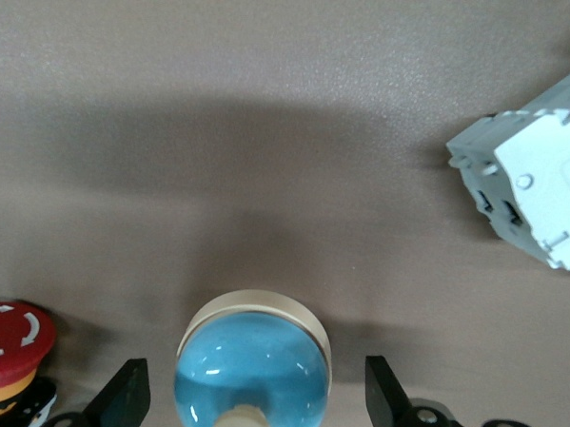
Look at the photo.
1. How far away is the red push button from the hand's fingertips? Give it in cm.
about 9.6 cm
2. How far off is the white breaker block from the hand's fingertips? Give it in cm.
about 12.7 cm
